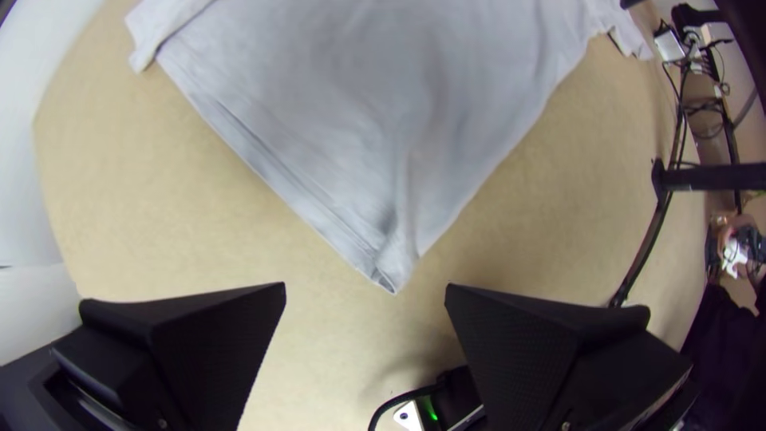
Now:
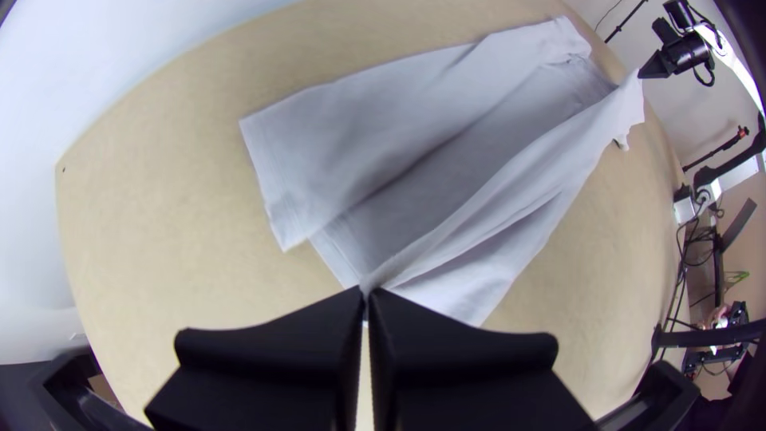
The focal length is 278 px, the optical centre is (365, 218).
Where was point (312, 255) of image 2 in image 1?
[159, 70]
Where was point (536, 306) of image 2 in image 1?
[387, 60]
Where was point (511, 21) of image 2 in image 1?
out of view
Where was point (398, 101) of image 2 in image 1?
out of view
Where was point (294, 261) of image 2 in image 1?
[148, 80]
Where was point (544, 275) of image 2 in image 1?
[396, 31]
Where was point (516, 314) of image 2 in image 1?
[353, 69]
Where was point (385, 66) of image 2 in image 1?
out of view
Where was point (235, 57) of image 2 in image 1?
out of view
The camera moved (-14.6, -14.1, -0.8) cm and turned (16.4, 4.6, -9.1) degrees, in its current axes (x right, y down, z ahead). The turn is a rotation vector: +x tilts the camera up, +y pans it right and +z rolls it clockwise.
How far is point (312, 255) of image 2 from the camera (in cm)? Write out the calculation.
Same point in image 1: (159, 70)
Lens distortion: too large to triangulate
Depth by eye: about 20.2 cm
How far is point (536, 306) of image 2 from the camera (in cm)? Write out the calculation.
Same point in image 1: (387, 60)
Lens distortion: too large to triangulate
Depth by eye: about 21.4 cm
